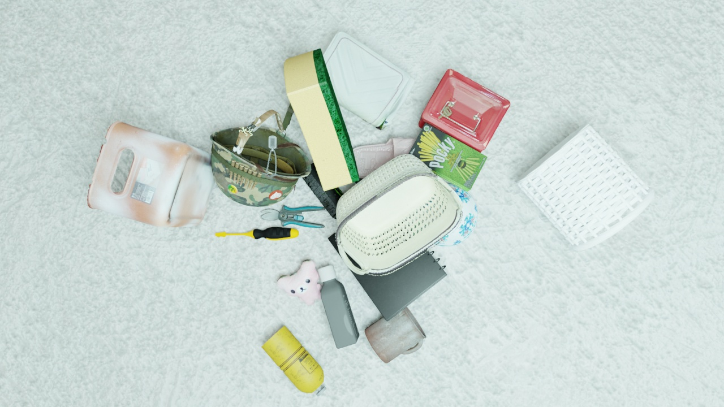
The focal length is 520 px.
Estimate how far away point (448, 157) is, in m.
1.072
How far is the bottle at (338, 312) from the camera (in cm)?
113.8
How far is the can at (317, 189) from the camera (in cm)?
116.6
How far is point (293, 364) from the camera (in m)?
1.107
